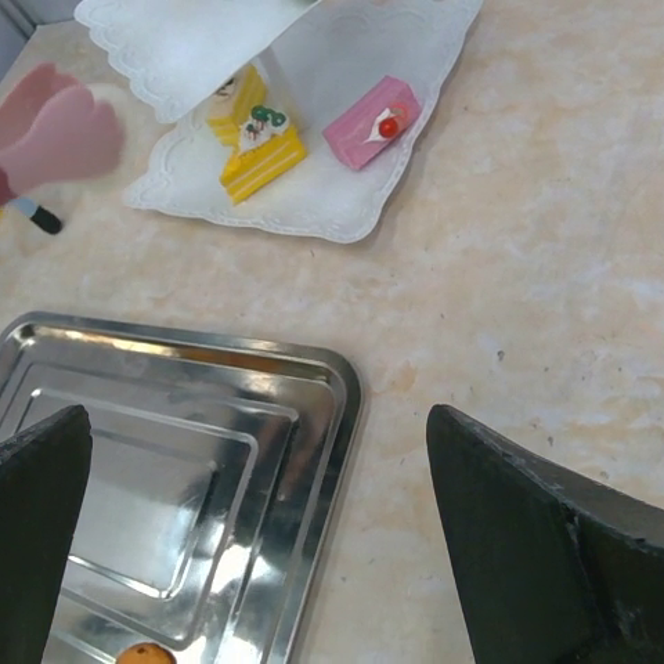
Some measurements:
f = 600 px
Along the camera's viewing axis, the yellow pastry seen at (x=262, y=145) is 46.5 centimeters out.
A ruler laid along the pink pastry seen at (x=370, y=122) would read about 6.9 centimeters.
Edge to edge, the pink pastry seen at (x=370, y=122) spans 4.1 centimeters.
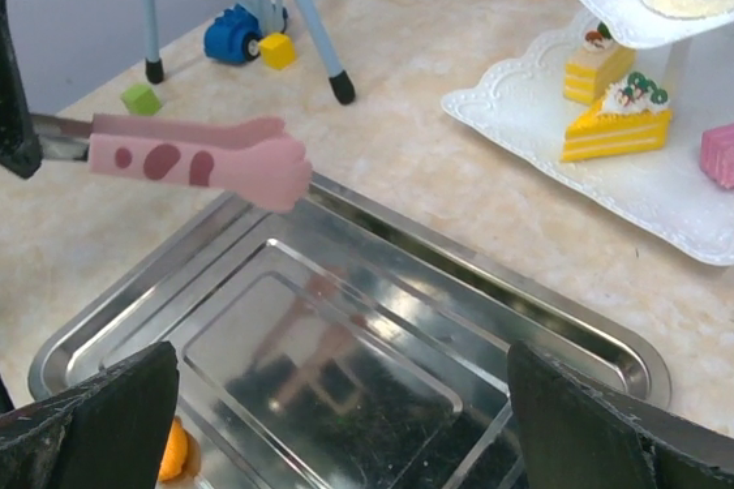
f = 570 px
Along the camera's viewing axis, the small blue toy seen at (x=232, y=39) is 59.0 centimeters out.
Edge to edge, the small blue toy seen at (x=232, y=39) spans 5.8 centimeters.
